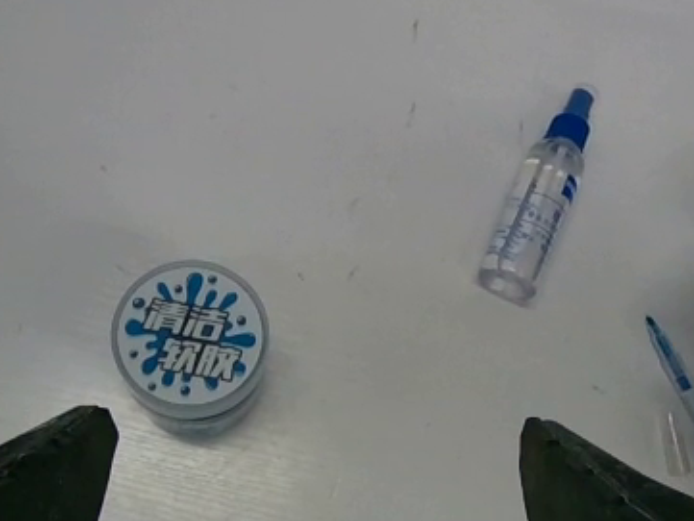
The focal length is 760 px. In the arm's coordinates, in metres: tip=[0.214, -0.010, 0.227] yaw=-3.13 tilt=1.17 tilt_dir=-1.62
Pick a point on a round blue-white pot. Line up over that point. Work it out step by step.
Round blue-white pot: pixel (191, 341)
Going straight down, the gripper lands at: (258, 510)
Error right in the picture ≈ -0.033 m
Error up in the picture ≈ 0.060 m
Picture right, in the arm's axes = (cos(yaw), sin(yaw)) = (cos(-3.13), sin(-3.13)) = (-1.000, -0.012)
Picture up, in the arm's axes = (-sin(yaw), cos(yaw)) = (0.012, -1.000)
Move = error right × picture right + error up × picture up = -0.033 × (-1.000, -0.012) + 0.060 × (0.012, -1.000) = (0.034, -0.060) m
Target = tip + move = (0.214, -0.010) + (0.034, -0.060) = (0.248, -0.070) m
Distance to move = √(0.034² + (-0.060)²) = 0.069 m
Already lined up (within 0.02 m)? 0.069 ≥ 0.02, so no
